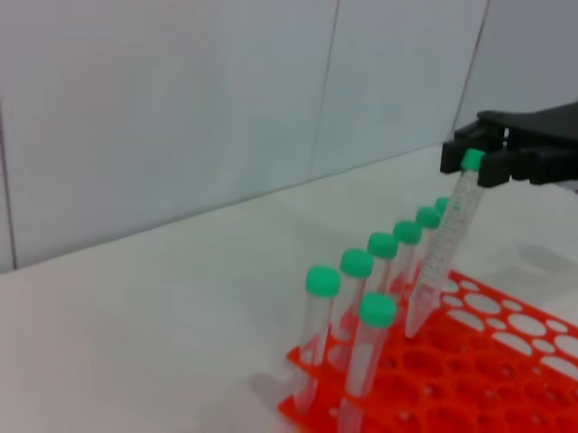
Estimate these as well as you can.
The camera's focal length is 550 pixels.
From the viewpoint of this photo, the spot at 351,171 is 80.7 cm away.
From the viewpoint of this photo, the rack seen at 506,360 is 38.4 cm away.
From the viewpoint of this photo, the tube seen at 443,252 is 37.2 cm away.
